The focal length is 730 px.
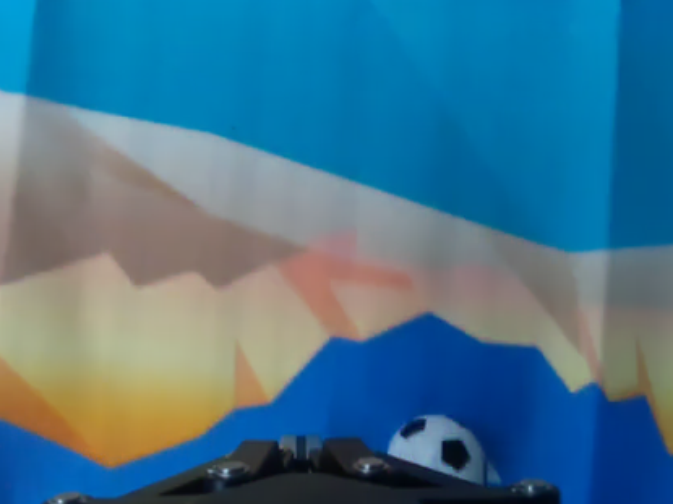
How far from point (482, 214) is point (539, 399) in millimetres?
74

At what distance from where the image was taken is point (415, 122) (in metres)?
0.288

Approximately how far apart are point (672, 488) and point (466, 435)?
0.300 ft

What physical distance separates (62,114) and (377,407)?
0.168 m

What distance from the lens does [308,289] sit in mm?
285

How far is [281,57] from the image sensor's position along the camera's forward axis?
0.287 m

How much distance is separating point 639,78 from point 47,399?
0.261 meters

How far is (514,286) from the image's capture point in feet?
0.939

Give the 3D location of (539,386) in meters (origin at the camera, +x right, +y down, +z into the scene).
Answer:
(0.078, 0.052, 0.285)

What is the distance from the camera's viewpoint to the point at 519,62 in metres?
0.289

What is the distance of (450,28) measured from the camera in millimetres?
289

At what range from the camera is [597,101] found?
11.39 inches

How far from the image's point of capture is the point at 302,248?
28.5 cm

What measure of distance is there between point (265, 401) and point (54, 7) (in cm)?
17.5

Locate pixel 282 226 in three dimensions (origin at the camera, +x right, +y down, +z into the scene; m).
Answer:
(-0.021, -0.010, 0.285)

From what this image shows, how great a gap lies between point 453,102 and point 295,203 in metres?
0.073

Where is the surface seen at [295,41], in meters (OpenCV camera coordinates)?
(-0.016, -0.083, 0.288)

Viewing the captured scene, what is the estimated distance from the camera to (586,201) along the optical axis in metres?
0.288
